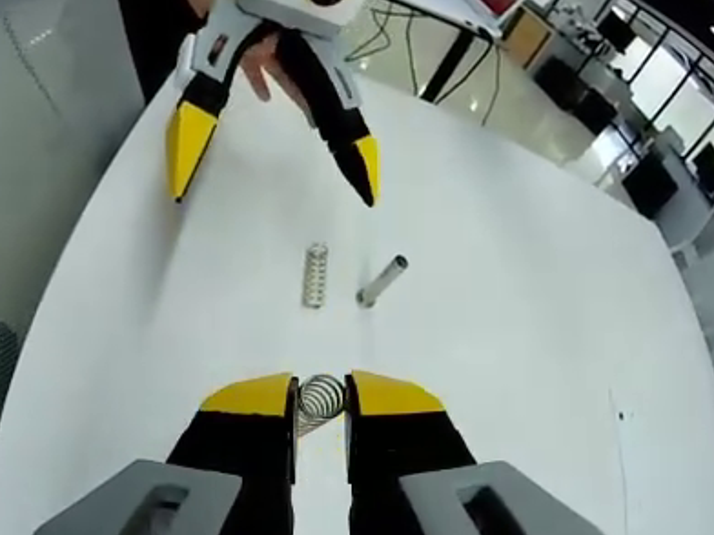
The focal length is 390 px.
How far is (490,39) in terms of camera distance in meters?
0.485

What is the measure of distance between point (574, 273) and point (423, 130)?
0.300m

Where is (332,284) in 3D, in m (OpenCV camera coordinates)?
(-0.019, 0.014, 0.304)

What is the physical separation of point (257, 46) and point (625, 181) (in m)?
4.797

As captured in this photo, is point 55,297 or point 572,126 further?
point 572,126

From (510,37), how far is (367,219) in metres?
5.191

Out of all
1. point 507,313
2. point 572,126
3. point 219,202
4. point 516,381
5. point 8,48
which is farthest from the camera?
point 572,126

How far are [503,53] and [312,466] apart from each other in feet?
17.129

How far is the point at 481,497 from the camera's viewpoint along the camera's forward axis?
0.058 meters

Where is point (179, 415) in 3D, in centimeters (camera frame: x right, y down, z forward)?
(-10.1, 9.2, 20.1)

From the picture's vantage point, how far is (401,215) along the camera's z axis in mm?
386

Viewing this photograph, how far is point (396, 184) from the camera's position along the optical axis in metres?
0.411

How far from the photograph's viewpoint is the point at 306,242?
0.315 meters

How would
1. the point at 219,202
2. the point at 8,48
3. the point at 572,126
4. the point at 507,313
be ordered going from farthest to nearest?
the point at 572,126, the point at 507,313, the point at 219,202, the point at 8,48

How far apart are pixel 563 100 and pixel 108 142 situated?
16.700 feet

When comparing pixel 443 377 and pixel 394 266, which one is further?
pixel 443 377

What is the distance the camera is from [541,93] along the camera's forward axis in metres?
4.081

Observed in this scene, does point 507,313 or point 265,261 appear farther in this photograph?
point 507,313

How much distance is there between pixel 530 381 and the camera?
34.2cm

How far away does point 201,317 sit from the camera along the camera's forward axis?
0.240m

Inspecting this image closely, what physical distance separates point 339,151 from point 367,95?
0.290 m

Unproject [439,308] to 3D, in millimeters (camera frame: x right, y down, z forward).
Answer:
(74, 38, 340)

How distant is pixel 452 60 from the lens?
743mm
